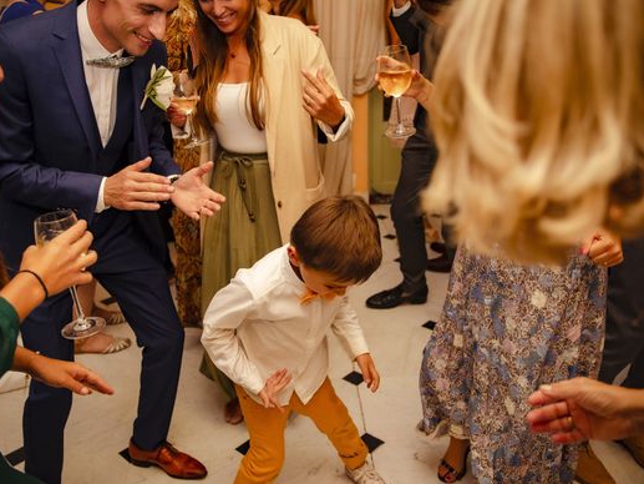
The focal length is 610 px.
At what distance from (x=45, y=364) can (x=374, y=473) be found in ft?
4.26

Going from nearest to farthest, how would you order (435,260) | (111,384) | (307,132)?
(307,132), (111,384), (435,260)

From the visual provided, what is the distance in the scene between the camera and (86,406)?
2.81 metres

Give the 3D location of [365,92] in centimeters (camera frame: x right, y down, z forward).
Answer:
(38, -129, 530)

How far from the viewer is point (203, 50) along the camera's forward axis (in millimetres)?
2453

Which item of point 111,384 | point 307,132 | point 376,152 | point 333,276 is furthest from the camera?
point 376,152

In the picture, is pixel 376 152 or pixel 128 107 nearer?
pixel 128 107

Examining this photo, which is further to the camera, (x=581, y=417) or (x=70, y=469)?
(x=70, y=469)

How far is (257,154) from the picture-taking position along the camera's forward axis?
8.29ft

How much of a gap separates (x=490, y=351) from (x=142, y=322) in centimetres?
124

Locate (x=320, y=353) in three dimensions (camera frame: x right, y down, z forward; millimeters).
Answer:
(-5, 378, 2054)

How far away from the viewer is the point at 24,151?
196 cm

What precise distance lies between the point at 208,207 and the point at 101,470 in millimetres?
1245

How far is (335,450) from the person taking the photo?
8.18ft

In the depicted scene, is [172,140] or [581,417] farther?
[172,140]

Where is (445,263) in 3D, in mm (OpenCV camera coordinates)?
(848, 151, 4208)

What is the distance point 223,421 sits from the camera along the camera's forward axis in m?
2.70

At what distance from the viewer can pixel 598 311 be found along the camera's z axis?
1.82 meters

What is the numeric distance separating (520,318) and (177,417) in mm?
1646

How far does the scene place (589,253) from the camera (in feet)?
5.52

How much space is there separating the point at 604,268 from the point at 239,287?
3.51 ft

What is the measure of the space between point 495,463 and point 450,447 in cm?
38

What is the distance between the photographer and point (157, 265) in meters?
2.28
